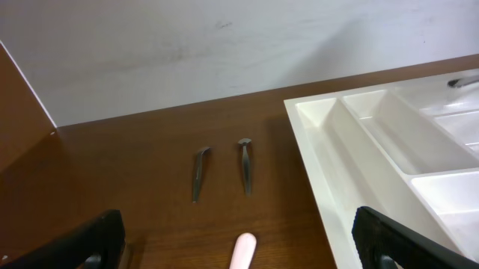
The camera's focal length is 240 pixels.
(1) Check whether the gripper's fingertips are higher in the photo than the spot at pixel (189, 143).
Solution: No.
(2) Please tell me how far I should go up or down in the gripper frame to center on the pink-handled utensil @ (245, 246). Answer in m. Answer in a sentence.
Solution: The TCP, moving up or down in the gripper frame to center on the pink-handled utensil @ (245, 246), needs to go 0.147 m down.
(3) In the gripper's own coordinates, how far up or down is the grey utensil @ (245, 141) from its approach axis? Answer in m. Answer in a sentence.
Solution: The up/down offset of the grey utensil @ (245, 141) from the tool axis, in the gripper's frame, is 0.128 m down.
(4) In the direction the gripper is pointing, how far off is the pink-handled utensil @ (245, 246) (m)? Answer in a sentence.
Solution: Projected onto the approach axis, the distance from the fingertips to the pink-handled utensil @ (245, 246) comes to 0.108 m.
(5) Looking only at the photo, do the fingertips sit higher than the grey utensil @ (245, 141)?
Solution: No.
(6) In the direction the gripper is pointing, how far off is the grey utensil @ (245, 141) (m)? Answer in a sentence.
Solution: Projected onto the approach axis, the distance from the fingertips to the grey utensil @ (245, 141) comes to 0.312 m.
